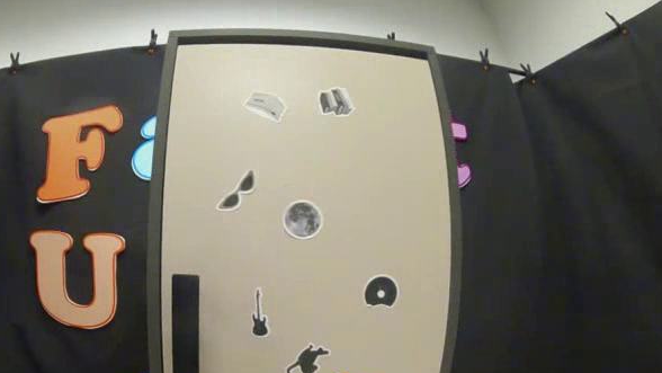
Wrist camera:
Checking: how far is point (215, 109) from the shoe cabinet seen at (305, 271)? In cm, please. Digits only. 23.9
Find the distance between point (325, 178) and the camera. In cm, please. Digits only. 42.2
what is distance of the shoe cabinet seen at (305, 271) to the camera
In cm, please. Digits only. 39.3
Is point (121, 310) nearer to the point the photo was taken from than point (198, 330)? no
